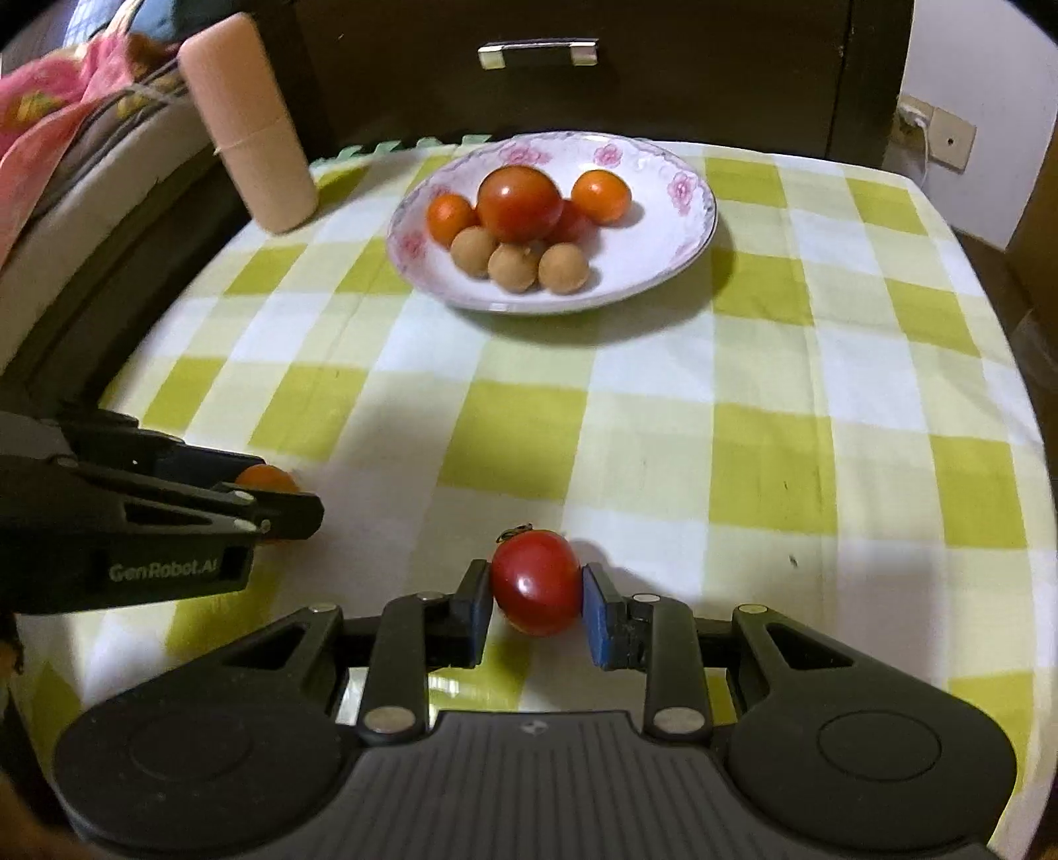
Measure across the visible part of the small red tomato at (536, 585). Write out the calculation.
Actual span ~ 2.9 cm
Endpoints: (536, 530), (536, 635)
Span in the image = 635 - 530 = 105 px
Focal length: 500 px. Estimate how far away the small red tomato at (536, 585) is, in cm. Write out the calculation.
Distance = focal length * actual span / span in the image = 500 * 2.9 / 105 = 13.8 cm
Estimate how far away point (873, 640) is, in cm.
14.3
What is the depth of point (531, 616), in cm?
12.7
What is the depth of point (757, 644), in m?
0.074
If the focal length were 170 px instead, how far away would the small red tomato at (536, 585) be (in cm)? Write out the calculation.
Distance = focal length * actual span / span in the image = 170 * 2.9 / 105 = 4.7 cm
